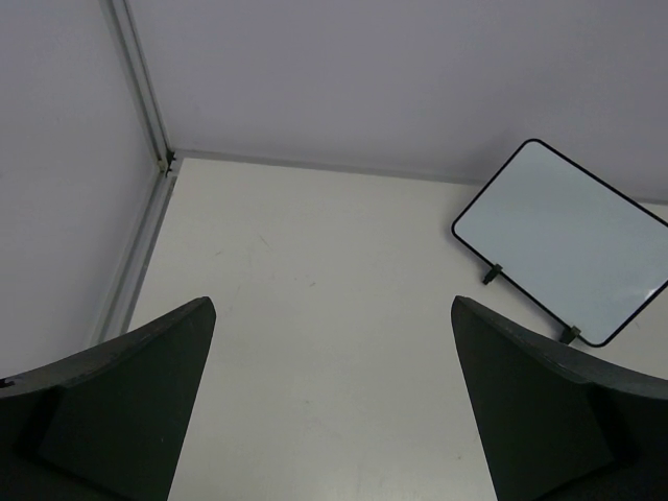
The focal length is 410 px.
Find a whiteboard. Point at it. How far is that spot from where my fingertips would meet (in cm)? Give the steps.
Where the fingertips would meet: at (331, 304), depth: about 14.9 cm
Whiteboard: at (571, 240), depth: about 63.6 cm
Ahead = object depth - fingertip depth = 63.6 - 14.9 = 48.7 cm
Right of the fingertips: about 37.0 cm
Down from the fingertips: about -4.3 cm
Total distance = sqrt(ahead^2 + right^2 + down^2) = sqrt(48.7^2 + 37.0^2 + (-4.3)^2) = 61.3 cm
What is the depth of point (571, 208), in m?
0.634
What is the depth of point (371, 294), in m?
0.650
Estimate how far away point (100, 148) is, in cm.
55.9
